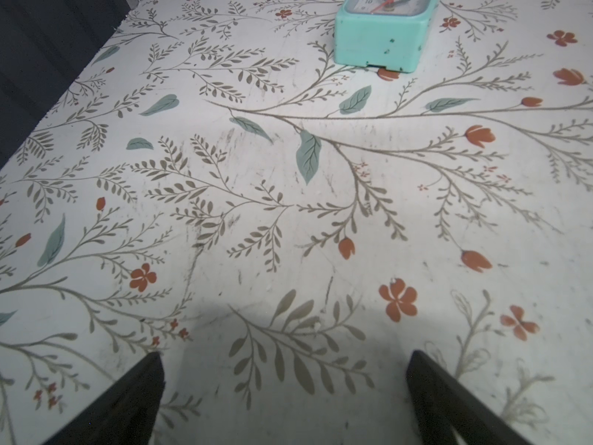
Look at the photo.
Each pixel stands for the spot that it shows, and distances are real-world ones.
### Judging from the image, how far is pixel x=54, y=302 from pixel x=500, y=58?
310 millimeters

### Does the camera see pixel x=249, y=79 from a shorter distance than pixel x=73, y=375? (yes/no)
no

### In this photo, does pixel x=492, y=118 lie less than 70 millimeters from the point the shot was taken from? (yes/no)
no

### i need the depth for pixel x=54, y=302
127 millimeters

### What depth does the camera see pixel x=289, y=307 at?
116 millimeters

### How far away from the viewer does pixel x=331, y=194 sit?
141 millimeters

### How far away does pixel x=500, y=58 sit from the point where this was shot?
177 millimeters

